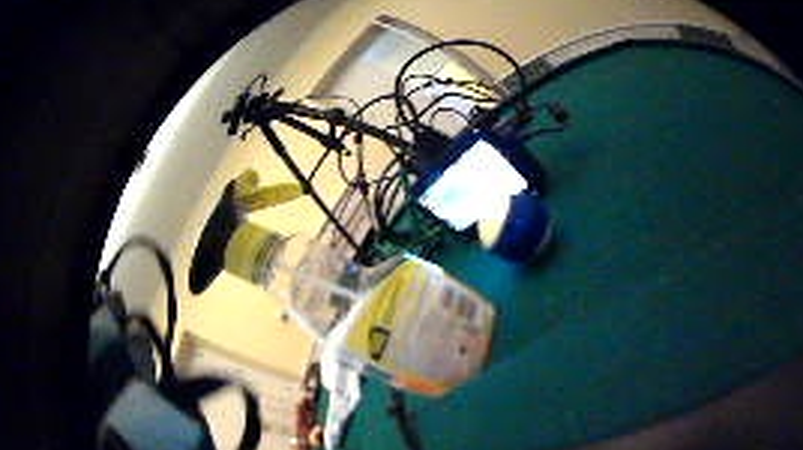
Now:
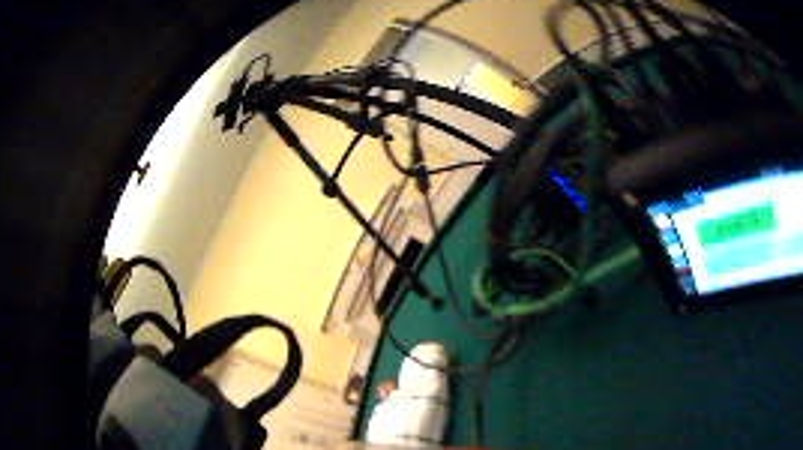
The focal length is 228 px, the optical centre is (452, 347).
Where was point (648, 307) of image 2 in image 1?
[455, 248]
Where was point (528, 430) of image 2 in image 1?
hidden
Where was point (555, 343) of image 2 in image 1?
hidden
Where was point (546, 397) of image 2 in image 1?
hidden
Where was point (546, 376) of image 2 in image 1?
hidden
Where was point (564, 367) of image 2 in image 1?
hidden
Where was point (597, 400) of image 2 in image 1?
hidden
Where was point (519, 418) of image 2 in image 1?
hidden
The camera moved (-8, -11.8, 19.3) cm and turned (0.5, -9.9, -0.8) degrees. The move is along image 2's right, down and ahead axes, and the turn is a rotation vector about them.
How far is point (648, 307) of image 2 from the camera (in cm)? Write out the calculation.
In image 1: (455, 248)
Lens distortion: too large to triangulate
Depth by eye ≈ 13.0 cm
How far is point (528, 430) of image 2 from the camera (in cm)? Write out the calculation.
In image 1: hidden, so can't triangulate
Depth by eye ≈ 20.1 cm
